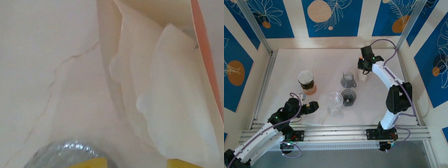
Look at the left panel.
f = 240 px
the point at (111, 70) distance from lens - 15 centimetres.
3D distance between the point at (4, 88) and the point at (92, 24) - 13 centimetres.
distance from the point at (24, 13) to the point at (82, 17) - 7 centimetres.
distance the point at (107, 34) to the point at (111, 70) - 2 centimetres.
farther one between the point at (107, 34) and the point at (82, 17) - The point at (82, 17).
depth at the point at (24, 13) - 30 centimetres.
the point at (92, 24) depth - 27 centimetres.
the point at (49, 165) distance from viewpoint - 26 centimetres.
